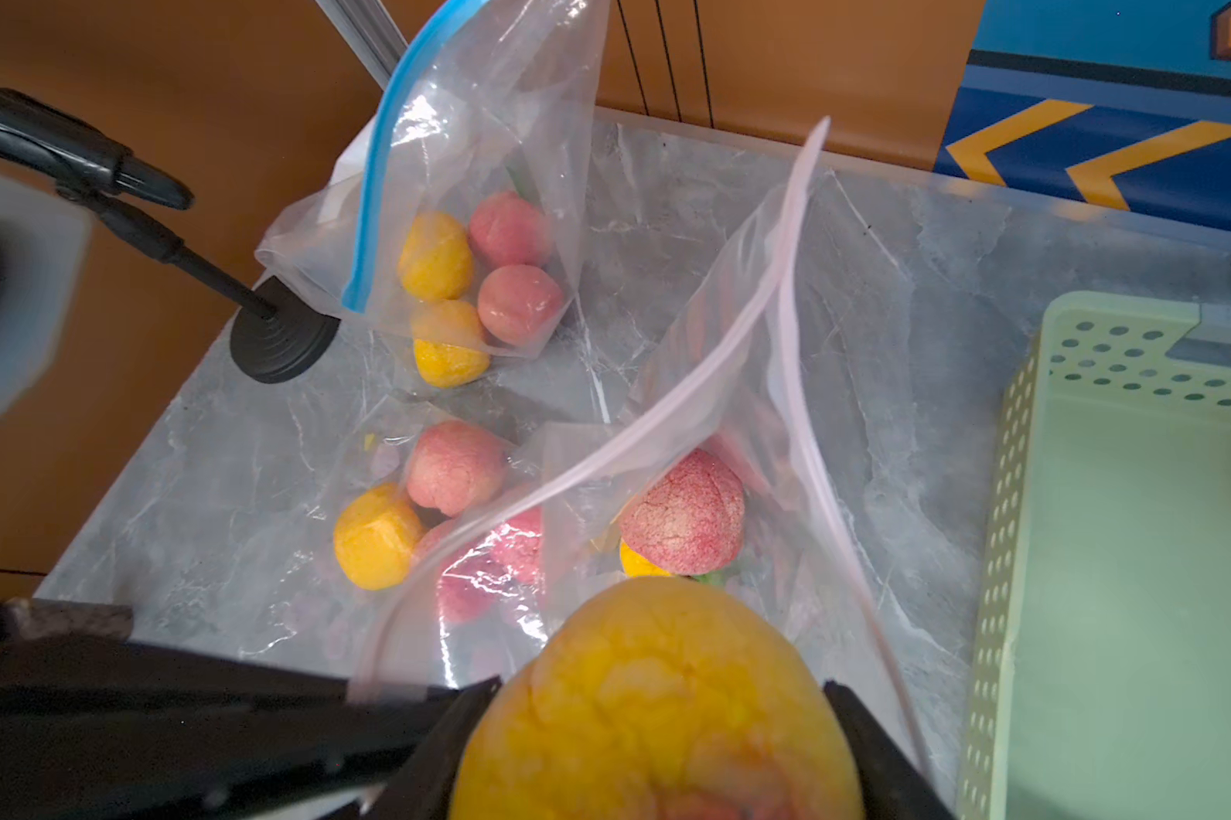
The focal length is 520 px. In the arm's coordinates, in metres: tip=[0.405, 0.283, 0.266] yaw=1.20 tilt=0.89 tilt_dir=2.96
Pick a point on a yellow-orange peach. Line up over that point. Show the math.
Yellow-orange peach: pixel (657, 754)
Going straight down, the gripper lands at: (662, 716)
Offset right in the picture ≈ 0.006 m
Offset up in the picture ≈ -0.002 m
Picture right, in the arm's axes = (cos(yaw), sin(yaw)) = (cos(1.20), sin(1.20)) = (0.362, 0.932)
Picture up, in the arm's axes = (-sin(yaw), cos(yaw)) = (-0.932, 0.362)
Move = offset right × picture right + offset up × picture up = 0.006 × (0.362, 0.932) + (-0.002) × (-0.932, 0.362) = (0.004, 0.005) m
Target = tip + move = (0.405, 0.283) + (0.004, 0.005) = (0.409, 0.288) m
Length of the move = √(0.004² + 0.005²) = 0.006 m
Lined up before moving (within 0.02 m)? 0.006 < 0.02, so yes
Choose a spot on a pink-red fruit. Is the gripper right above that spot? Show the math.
Pink-red fruit: pixel (685, 513)
Going straight down, the gripper lands at: (662, 716)
Offset right in the picture ≈ -0.019 m (measured parallel to the ground, though from here the point appears right of the landing spot)
Offset up in the picture ≈ 0.068 m
Picture right, in the arm's axes = (cos(yaw), sin(yaw)) = (cos(1.20), sin(1.20)) = (0.362, 0.932)
Picture up, in the arm's axes = (-sin(yaw), cos(yaw)) = (-0.932, 0.362)
Move = offset right × picture right + offset up × picture up = -0.019 × (0.362, 0.932) + 0.068 × (-0.932, 0.362) = (-0.070, 0.007) m
Target = tip + move = (0.405, 0.283) + (-0.070, 0.007) = (0.335, 0.290) m
Length of the move = √((-0.070)² + 0.007²) = 0.070 m
Lined up (within 0.02 m)? 0.070 ≥ 0.02, so no
